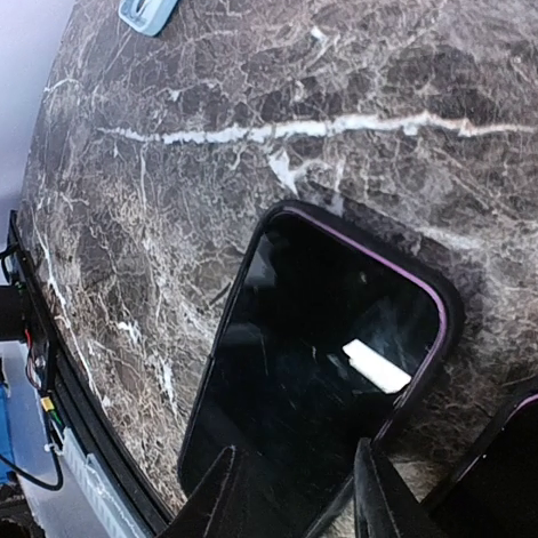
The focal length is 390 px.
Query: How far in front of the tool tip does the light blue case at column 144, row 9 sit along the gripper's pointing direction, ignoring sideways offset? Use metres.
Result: 0.212
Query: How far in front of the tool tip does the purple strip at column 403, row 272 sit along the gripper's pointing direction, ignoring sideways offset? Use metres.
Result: 0.027
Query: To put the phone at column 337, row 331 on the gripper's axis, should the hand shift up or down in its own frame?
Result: up
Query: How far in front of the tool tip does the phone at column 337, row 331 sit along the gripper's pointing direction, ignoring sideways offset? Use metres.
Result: 0.030
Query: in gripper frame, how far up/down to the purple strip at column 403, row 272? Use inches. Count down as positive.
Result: -1.7
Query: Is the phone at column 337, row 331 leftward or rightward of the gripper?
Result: right
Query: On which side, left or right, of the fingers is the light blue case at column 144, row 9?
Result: left
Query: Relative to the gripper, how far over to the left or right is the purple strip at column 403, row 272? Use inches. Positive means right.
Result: 1.0
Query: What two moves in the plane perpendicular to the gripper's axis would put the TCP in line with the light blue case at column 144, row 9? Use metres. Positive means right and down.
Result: -0.110, -0.154
